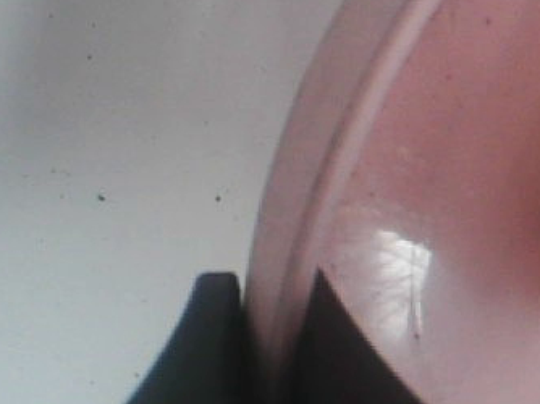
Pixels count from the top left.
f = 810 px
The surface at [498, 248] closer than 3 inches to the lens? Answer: no
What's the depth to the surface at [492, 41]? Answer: 4.6 inches
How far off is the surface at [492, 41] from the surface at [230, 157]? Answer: 4.2 inches
